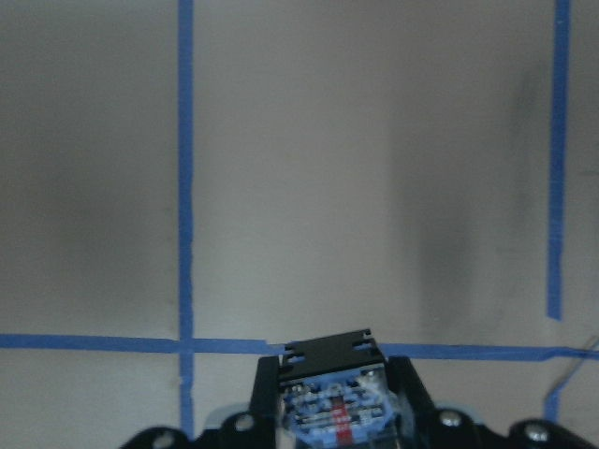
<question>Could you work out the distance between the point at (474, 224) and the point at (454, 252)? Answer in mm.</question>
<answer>22 mm</answer>
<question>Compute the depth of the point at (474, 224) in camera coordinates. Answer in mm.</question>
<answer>282 mm</answer>
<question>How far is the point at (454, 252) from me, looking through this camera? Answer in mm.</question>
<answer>283 mm</answer>
